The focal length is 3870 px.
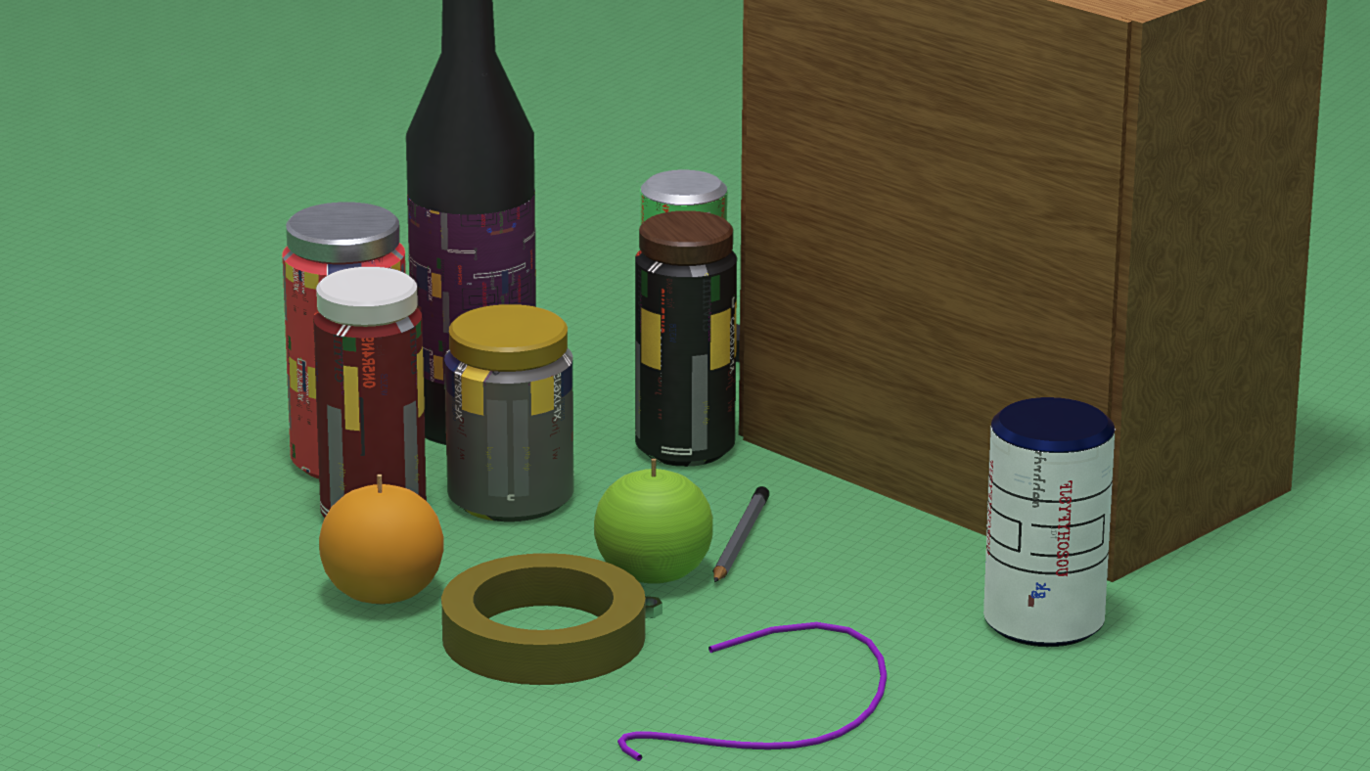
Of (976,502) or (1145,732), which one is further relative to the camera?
(976,502)

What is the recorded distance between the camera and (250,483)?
2279mm

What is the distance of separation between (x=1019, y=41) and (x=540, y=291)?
1.818 ft

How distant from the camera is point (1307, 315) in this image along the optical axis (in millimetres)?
2524

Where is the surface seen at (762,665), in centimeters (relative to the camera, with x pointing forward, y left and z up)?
(207.1, -4.2, -15.0)

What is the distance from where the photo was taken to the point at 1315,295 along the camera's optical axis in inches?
100.60

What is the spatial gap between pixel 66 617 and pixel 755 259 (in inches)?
18.19

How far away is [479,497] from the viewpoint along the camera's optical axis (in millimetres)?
2225

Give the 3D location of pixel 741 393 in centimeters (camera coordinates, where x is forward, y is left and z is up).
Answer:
(233.4, -3.4, -0.5)

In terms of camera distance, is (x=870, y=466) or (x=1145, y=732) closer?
(x=1145, y=732)

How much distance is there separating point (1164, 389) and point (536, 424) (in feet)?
1.167

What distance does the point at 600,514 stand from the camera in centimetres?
214.3

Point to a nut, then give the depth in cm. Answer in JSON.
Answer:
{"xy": [653, 607], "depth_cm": 211.9}

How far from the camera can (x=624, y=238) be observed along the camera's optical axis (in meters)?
2.646

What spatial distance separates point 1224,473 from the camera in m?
2.218

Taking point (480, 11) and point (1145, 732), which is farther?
point (480, 11)

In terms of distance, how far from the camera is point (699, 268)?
7.388ft

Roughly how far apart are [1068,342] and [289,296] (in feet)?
1.497
